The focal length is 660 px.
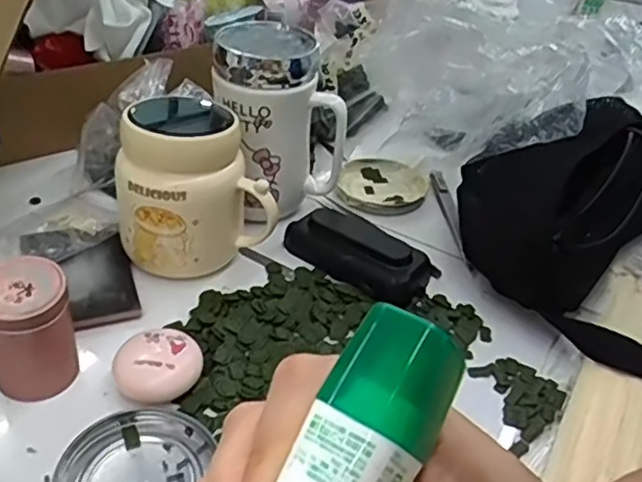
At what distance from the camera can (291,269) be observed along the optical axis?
48.6 centimetres

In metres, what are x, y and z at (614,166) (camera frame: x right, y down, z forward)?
(0.202, -0.051, 0.453)

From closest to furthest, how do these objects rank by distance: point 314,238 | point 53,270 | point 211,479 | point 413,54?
1. point 211,479
2. point 53,270
3. point 314,238
4. point 413,54

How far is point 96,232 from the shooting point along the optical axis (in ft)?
1.595

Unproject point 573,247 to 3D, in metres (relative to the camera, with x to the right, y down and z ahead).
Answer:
(0.166, 0.004, 0.434)

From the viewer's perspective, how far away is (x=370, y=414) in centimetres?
15.7

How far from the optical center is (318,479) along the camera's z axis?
0.476 feet

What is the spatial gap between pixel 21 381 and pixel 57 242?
0.445 feet

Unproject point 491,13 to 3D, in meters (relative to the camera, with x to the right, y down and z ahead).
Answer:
(0.282, -0.376, 1.078)

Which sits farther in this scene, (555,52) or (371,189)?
(371,189)

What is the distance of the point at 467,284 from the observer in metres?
0.488

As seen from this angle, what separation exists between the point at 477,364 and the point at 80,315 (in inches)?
9.97

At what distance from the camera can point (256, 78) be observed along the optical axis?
46.0 cm

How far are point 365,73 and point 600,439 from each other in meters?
0.463

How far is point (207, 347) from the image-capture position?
1.327ft

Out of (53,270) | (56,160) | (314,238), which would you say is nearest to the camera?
(53,270)

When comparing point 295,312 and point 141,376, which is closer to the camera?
point 141,376

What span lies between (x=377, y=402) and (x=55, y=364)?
266 millimetres

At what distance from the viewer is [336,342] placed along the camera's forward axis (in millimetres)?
428

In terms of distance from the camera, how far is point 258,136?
474mm

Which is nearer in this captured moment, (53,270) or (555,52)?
(53,270)

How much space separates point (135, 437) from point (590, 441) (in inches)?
9.99

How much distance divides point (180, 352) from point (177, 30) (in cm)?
34.7
